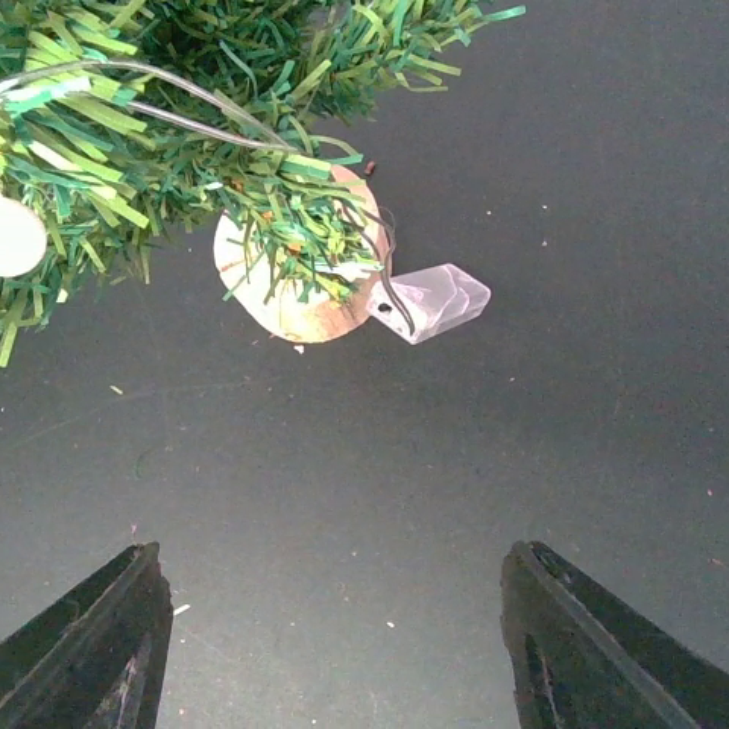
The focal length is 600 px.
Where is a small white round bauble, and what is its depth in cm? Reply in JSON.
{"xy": [2, 236], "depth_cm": 11.6}
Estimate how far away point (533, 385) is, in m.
0.318
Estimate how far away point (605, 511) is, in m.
0.291
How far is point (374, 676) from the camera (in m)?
0.294
